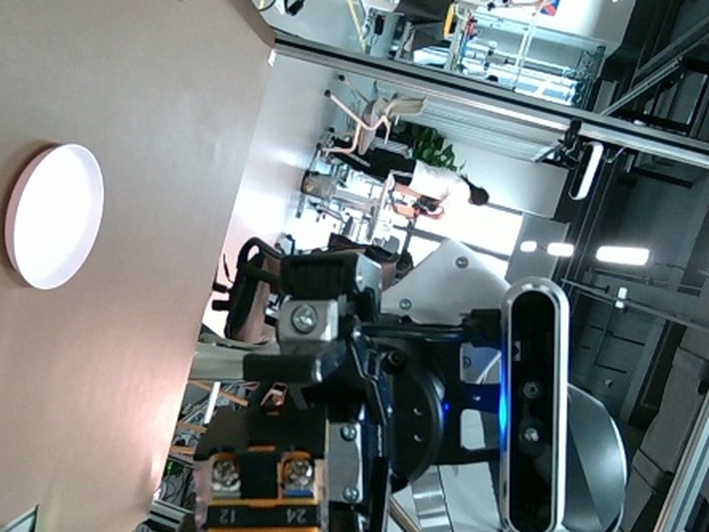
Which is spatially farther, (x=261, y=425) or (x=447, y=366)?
(x=447, y=366)

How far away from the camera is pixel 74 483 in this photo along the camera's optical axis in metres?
1.039

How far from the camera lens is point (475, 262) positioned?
1.162 feet

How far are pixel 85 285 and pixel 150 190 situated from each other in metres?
0.218

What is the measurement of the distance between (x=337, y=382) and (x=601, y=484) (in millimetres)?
276

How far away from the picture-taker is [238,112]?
4.513 ft

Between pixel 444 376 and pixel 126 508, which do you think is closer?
pixel 444 376

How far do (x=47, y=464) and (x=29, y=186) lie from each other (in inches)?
18.70

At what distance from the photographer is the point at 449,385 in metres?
0.296

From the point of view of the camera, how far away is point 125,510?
1.342 m

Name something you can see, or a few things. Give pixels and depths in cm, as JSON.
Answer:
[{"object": "switch", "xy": [262, 507], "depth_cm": 13.8}]

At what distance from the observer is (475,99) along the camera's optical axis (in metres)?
1.443

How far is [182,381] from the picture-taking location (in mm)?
1502

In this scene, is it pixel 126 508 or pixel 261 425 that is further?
pixel 126 508

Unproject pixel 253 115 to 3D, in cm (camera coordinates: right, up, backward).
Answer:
(-24.3, 35.4, -148.6)

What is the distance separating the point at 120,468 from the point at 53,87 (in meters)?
0.836

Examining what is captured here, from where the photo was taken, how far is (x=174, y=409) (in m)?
1.504

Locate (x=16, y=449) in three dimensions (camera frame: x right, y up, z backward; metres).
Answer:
(-0.481, -0.261, -0.829)
